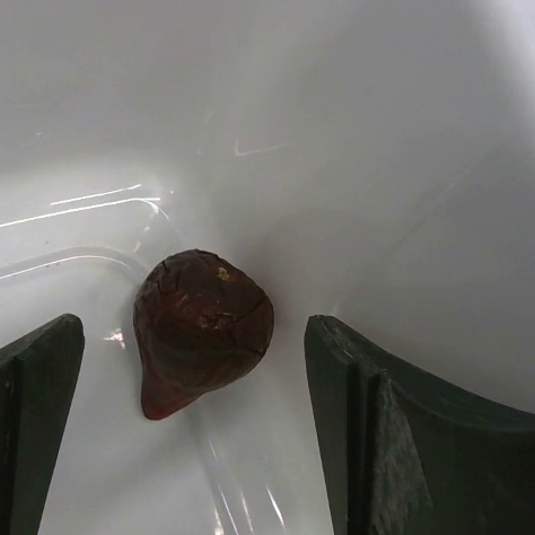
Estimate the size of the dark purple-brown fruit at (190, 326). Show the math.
True span ≈ 4.8 cm
Opposite edges: (158, 265), (222, 387)
Span in pixels = √((222 − 158)² + (387 − 265)²) = 138 px
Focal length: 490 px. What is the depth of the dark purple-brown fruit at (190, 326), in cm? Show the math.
Distance = focal length × true span / span in pixels = 490 × 4.8 / 138 = 17.0 cm
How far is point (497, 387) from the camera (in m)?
0.105
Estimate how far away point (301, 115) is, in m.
0.134
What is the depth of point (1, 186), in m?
0.185
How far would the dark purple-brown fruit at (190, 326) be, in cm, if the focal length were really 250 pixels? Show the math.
Distance = focal length × true span / span in pixels = 250 × 4.8 / 138 = 8.7 cm
